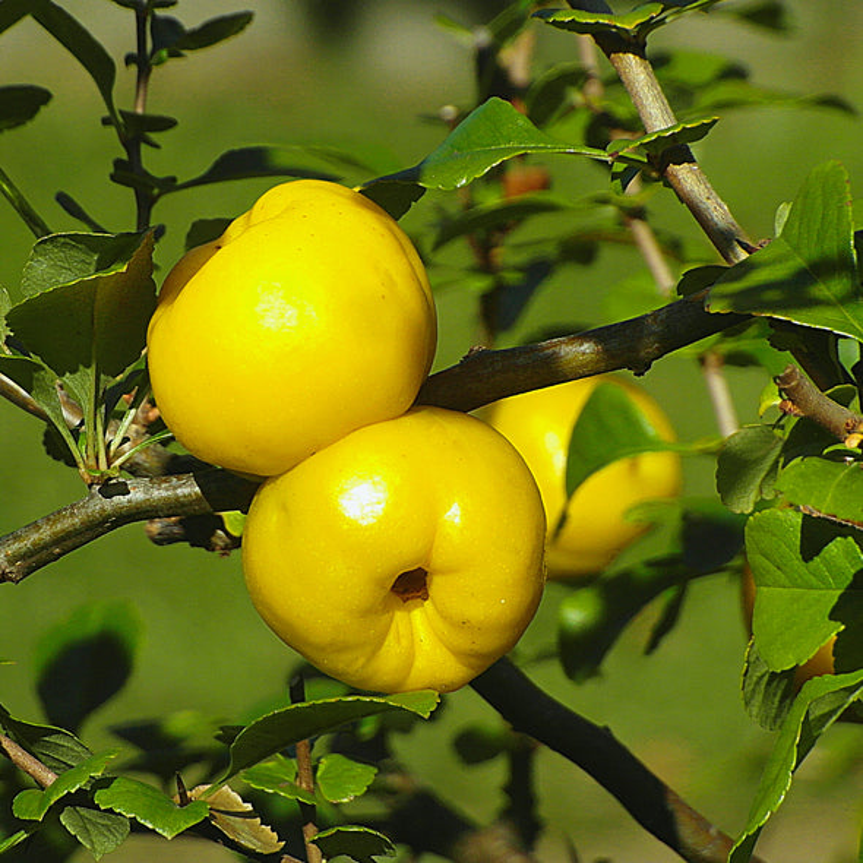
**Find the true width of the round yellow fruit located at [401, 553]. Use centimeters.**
4.4 cm

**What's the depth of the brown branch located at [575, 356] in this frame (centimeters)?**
26.5 cm

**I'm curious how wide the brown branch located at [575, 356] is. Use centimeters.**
0.7 cm

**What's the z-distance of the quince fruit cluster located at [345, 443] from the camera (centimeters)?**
25.6 cm

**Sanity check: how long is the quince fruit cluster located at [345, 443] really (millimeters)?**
75 mm

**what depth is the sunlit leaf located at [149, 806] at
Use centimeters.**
25.3 cm

